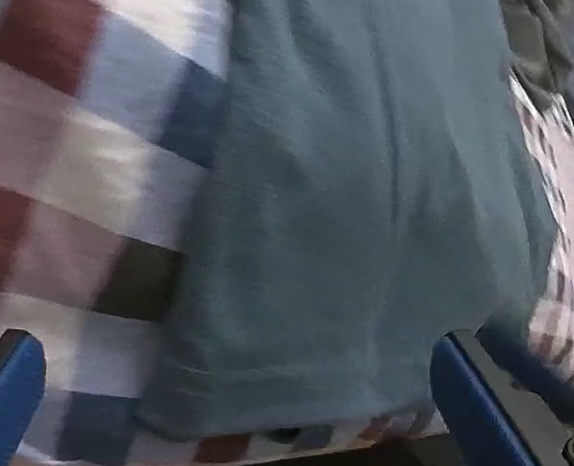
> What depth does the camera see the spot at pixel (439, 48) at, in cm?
23.2 cm
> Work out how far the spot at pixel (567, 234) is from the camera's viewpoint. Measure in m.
0.484 m
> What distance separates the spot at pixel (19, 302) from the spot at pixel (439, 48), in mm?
202 mm
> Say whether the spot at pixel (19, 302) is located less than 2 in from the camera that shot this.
No
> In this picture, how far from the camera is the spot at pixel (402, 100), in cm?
19.8 cm
